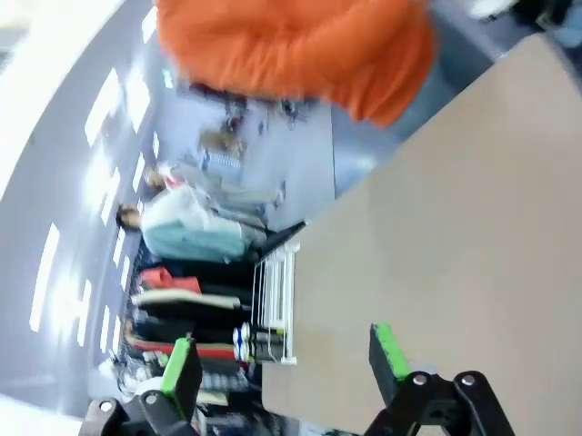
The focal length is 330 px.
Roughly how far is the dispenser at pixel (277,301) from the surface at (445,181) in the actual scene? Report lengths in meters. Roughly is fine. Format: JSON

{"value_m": 0.8}

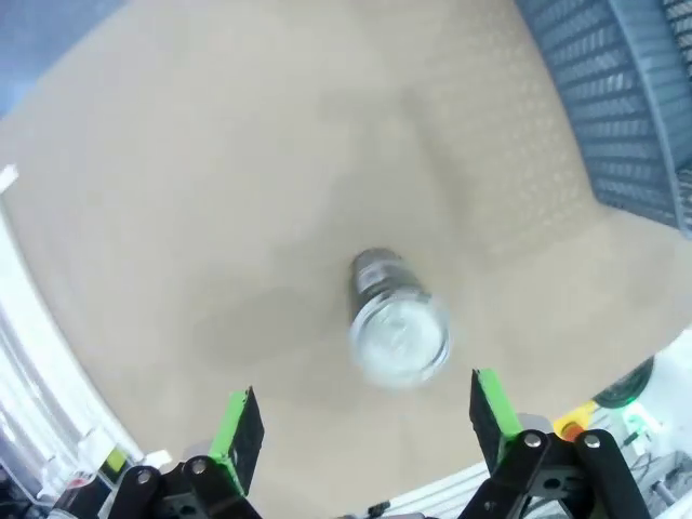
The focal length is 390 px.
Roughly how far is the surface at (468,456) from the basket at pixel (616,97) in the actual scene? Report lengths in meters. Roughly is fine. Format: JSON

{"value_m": 0.4}

